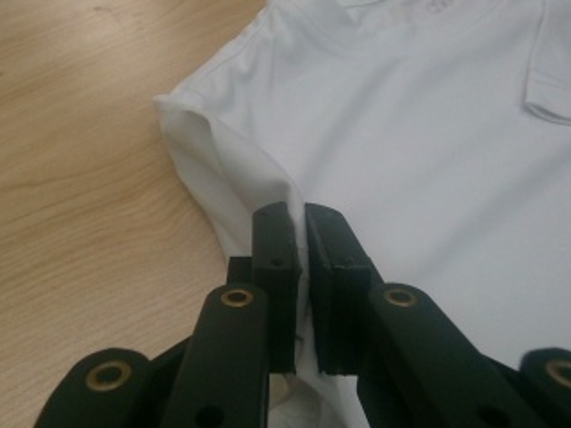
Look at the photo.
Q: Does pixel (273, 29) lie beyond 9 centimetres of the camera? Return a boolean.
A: true
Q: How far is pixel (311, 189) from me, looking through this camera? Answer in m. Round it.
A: That's 0.15 metres.
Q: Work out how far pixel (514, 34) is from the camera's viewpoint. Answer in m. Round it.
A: The depth is 0.21 metres.
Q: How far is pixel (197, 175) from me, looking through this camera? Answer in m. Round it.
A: 0.14 metres, roughly.
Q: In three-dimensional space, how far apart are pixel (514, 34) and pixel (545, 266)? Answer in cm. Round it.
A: It comes to 13 centimetres.
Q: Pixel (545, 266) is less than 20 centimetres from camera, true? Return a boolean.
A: true
